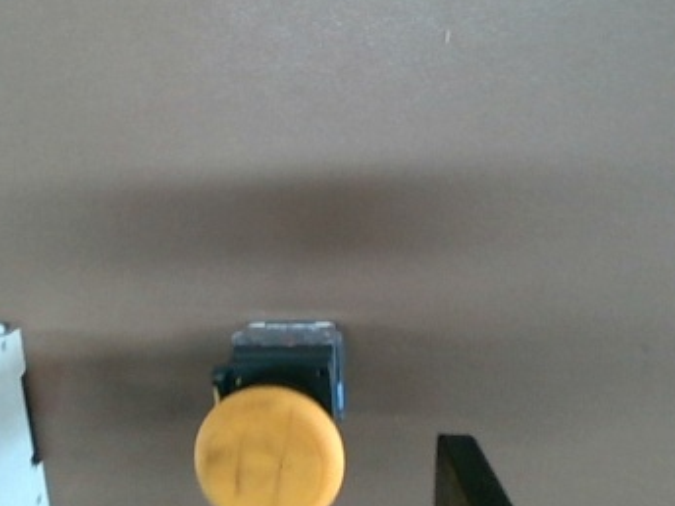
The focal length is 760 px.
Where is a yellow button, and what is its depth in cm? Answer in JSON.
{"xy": [267, 444], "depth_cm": 19.4}
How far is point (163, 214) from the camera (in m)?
0.27
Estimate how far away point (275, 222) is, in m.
0.27
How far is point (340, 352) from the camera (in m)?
0.26
